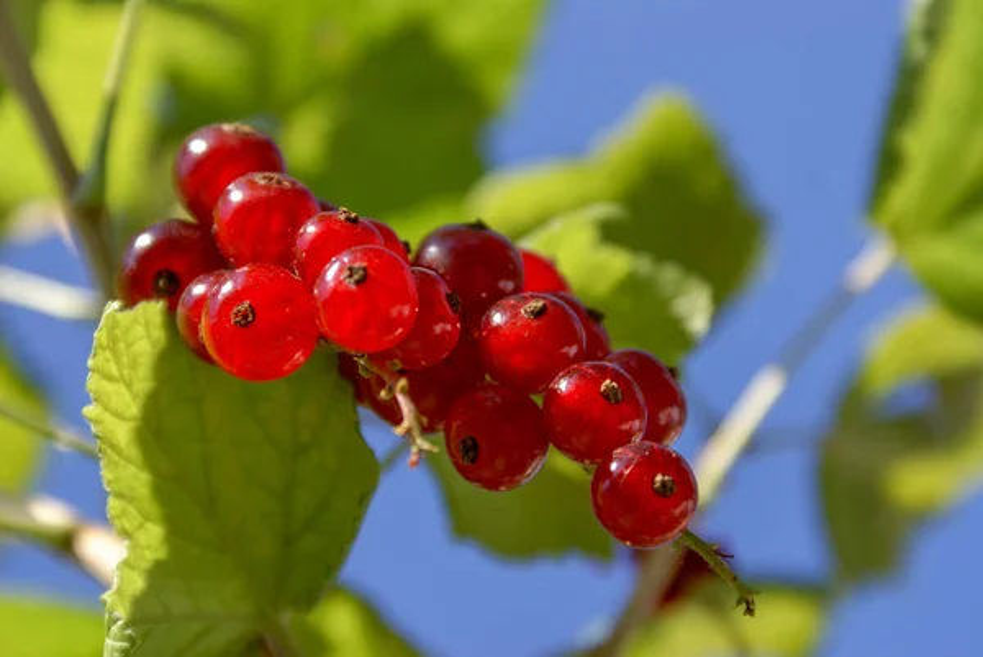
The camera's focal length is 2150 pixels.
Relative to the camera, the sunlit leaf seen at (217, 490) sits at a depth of 17.4 centimetres.
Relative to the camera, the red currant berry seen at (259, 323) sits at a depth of 15.6 centimetres.
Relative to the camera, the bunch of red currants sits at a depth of 15.9 centimetres.
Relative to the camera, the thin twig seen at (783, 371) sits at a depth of 22.8 centimetres.
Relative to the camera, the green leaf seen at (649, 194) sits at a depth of 25.9 centimetres.
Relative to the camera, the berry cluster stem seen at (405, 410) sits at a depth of 15.5 centimetres.
